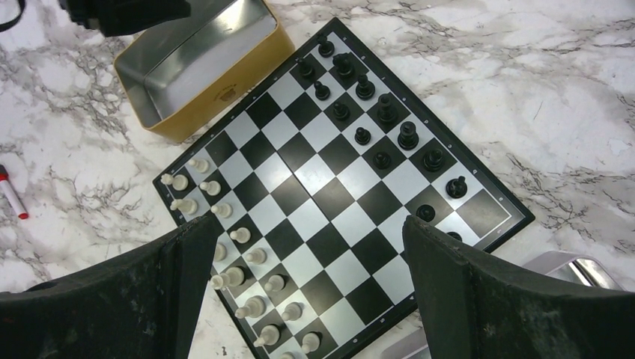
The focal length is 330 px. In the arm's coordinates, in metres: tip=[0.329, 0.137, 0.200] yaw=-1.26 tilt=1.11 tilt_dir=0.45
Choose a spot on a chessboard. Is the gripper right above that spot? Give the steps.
Chessboard: at (332, 157)
Spot straight below the gripper: (361, 238)
Offset right in the image ≈ -0.027 m
Offset up in the image ≈ 0.080 m
Image right, in the arm's axes = (cos(yaw), sin(yaw)) = (cos(-1.26), sin(-1.26)) = (0.306, -0.952)
Image up, in the arm's axes = (-sin(yaw), cos(yaw)) = (0.952, 0.306)
Move = offset right × image right + offset up × image up = -0.027 × (0.306, -0.952) + 0.080 × (0.952, 0.306) = (0.068, 0.050) m
New position = tip + move = (0.329, 0.137) + (0.068, 0.050) = (0.397, 0.187) m
Distance to move = √(0.068² + 0.050²) = 0.084 m
Lined up (within 0.02 m)? 0.084 ≥ 0.02, so no
